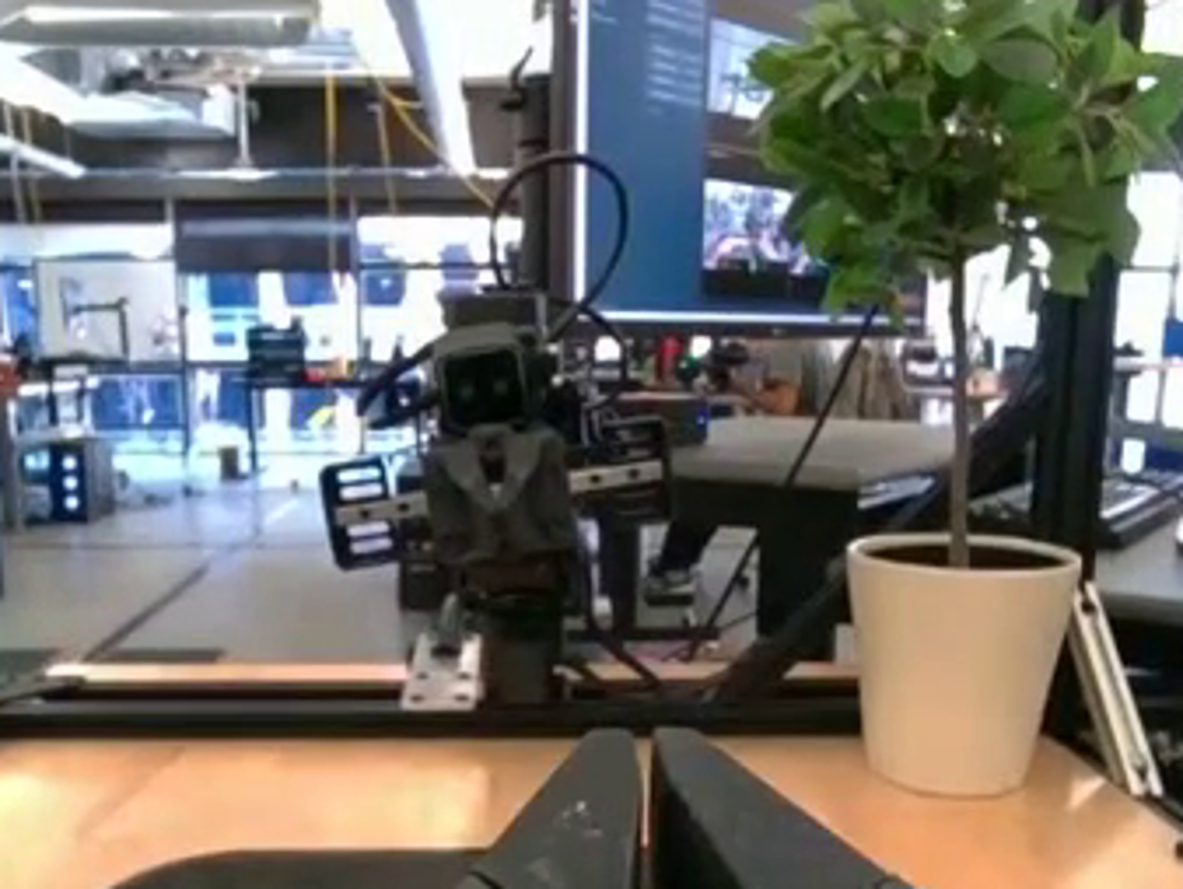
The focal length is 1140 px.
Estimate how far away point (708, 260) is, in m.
1.196
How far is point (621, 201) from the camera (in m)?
1.065
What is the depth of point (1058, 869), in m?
0.577
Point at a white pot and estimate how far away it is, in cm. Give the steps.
Pixel: (960, 628)
Edge pixels: (862, 665), (1055, 665)
Size in pixels = 1055 - 862 = 193 px
Actual size ≈ 10.7 cm
Distance = focal length · actual size / size in pixels = 1140 · 10.7 / 193 = 63.2 cm
